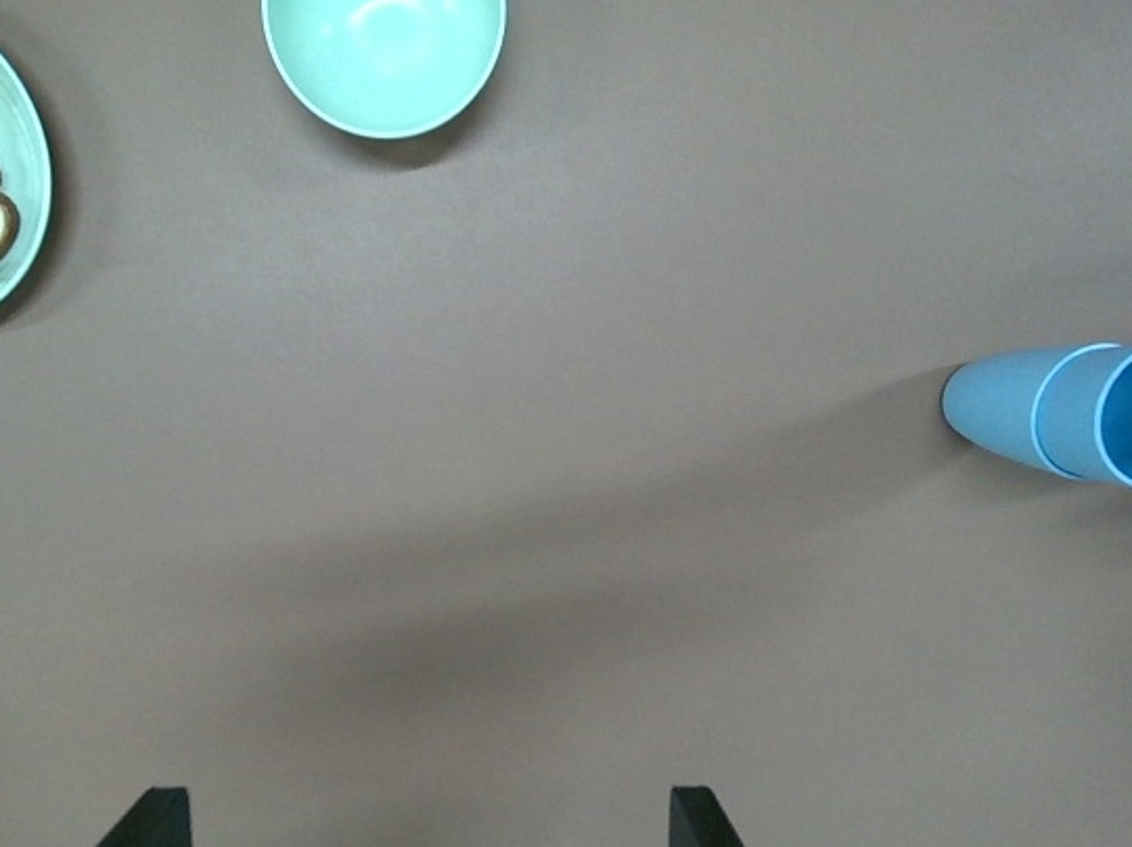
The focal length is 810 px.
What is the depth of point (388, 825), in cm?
60.2
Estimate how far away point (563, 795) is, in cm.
60.5
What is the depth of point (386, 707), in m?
0.58
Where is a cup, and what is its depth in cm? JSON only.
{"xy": [1093, 404], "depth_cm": 41.3}
